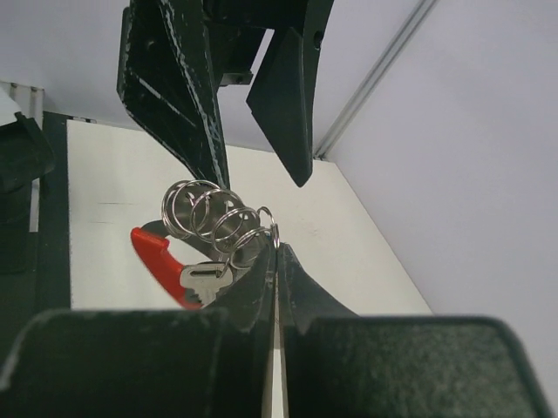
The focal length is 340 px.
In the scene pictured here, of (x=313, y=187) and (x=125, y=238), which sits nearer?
(x=125, y=238)

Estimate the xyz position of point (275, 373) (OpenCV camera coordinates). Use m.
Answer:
(-0.001, 0.048, 0.103)

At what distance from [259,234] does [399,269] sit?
0.726 metres

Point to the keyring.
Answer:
[210,212]

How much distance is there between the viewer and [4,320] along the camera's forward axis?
374 millimetres

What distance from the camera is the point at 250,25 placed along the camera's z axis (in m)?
0.190

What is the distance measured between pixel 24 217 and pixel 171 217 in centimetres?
42.3

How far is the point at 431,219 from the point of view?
0.771m

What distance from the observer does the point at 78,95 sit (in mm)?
670

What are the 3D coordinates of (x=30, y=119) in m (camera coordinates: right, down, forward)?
(-0.288, -0.108, 0.387)

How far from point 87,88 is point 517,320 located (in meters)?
0.938

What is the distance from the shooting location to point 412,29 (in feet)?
2.680

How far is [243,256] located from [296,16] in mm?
131

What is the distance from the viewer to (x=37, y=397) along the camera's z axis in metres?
0.029

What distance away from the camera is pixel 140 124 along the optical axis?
179mm

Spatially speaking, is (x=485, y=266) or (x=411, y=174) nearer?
(x=485, y=266)

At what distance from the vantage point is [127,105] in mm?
179

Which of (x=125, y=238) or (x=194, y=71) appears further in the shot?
(x=125, y=238)
